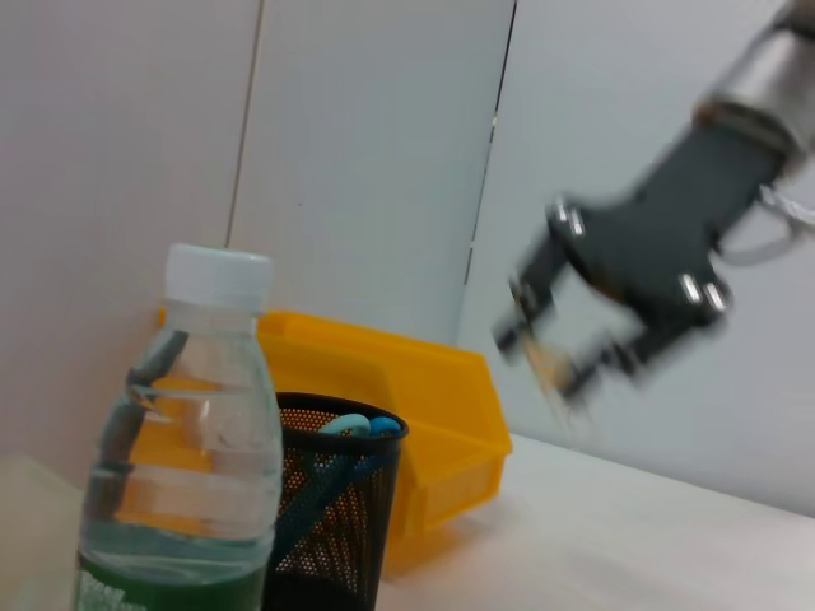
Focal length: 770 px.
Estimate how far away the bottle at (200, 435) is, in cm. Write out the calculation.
Actual span: about 5.2 cm
Endpoints: (106, 424), (281, 446)
Span in the image = sqrt((281 - 106)^2 + (446 - 424)^2) = 176 px
Distance from the camera = focal length * actual span / span in the image = 770 * 5.2 / 176 = 22.8 cm
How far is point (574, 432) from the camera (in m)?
0.856
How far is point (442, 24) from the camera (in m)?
0.766
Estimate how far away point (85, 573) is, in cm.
23.1
